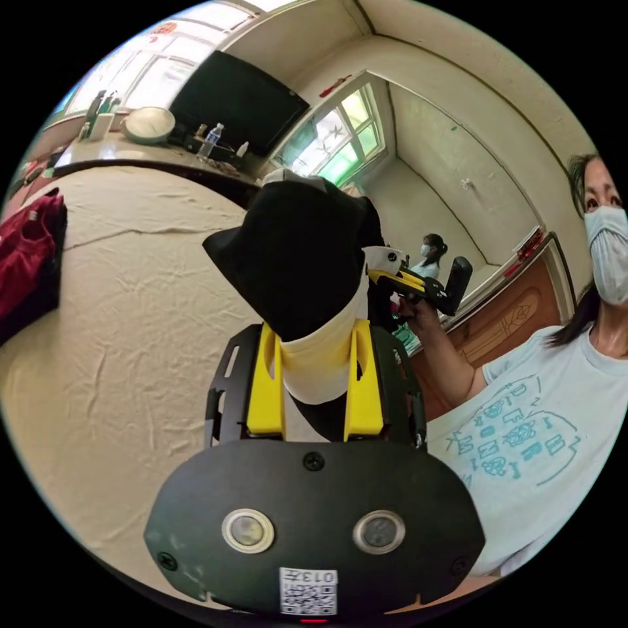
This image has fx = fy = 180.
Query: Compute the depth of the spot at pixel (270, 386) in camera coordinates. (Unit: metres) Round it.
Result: 0.08 m
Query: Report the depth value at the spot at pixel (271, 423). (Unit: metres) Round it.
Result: 0.06 m
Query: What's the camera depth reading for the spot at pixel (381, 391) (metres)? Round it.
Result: 0.08 m
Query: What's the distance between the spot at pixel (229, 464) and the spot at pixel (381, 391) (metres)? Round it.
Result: 0.07 m
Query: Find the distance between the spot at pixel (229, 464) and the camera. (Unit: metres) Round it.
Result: 0.04 m
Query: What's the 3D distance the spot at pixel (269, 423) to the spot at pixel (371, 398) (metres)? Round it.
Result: 0.04 m
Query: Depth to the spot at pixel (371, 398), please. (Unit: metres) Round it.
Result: 0.07 m
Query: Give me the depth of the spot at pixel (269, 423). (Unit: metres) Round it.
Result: 0.06 m
